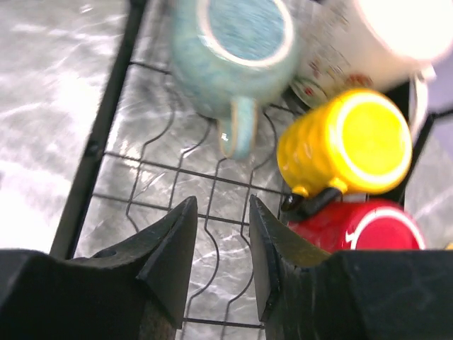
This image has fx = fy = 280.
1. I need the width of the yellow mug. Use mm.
77 mm
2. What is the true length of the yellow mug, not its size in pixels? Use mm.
114 mm
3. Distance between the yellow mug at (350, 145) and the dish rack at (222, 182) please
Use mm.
132 mm
